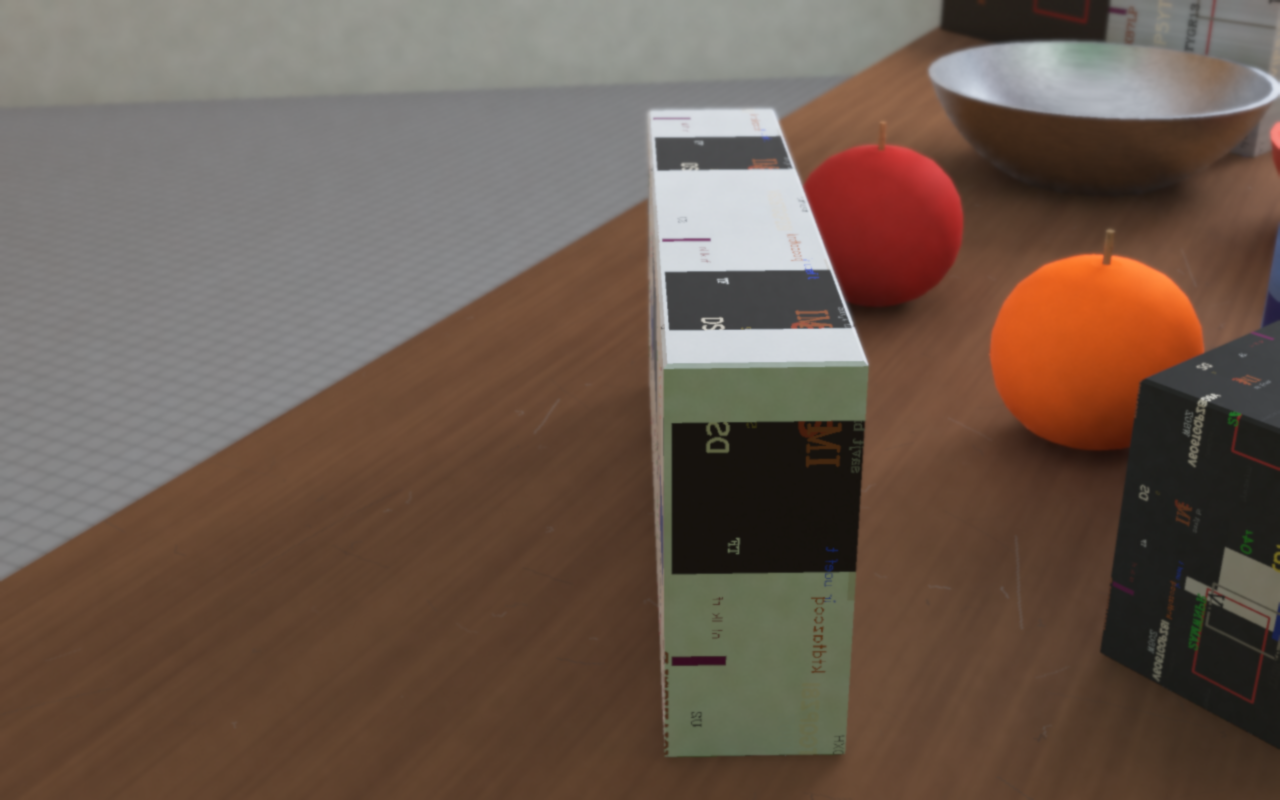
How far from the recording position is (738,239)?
1.144 ft

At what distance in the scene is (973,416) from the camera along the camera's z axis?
0.48 meters

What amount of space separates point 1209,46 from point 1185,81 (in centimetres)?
2.0

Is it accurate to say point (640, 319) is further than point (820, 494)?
Yes

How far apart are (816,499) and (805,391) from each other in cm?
2.4

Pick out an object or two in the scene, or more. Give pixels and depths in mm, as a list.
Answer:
- bowl [1100, 90]: 762 mm

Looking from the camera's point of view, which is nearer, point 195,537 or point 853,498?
point 853,498

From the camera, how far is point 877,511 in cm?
42.0

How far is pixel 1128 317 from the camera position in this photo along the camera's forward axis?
16.57 inches

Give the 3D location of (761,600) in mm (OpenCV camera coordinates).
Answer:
(25, 41, 306)

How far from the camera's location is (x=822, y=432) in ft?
0.95

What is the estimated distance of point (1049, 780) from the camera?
12.40 inches

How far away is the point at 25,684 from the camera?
350mm

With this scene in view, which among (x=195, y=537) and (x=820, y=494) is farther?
(x=195, y=537)

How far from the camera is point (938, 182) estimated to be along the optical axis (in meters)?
0.54

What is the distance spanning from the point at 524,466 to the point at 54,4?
337.1 centimetres

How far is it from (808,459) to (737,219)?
9.0 cm

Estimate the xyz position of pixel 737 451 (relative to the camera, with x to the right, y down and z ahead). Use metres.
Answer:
(0.019, 0.010, 0.291)
